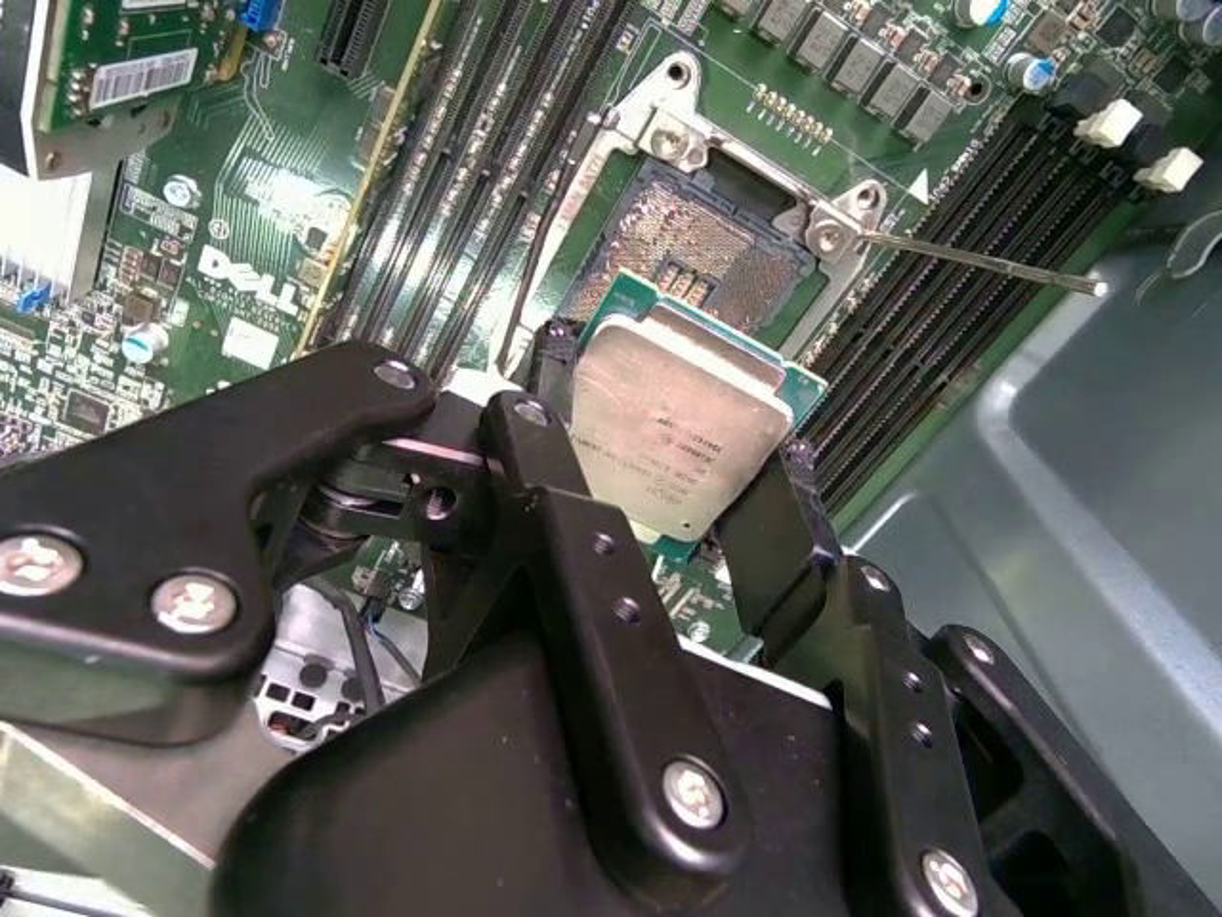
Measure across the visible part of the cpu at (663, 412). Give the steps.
Physical size ~ 4.3 cm
Opposite edges: (576, 362), (761, 469)
Size in pixels = sqrt((761 - 576)**2 + (469 - 362)**2) = 214 px
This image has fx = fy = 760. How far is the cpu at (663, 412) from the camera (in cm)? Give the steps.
Distance from the camera = focal length * physical size / size in pixels = 760 * 4.3 / 214 = 15.3 cm
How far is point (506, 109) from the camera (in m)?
0.175
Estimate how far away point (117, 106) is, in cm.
12.7
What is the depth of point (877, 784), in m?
0.077
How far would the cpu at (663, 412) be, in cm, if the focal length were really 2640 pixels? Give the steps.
Distance from the camera = focal length * physical size / size in pixels = 2640 * 4.3 / 214 = 53.0 cm
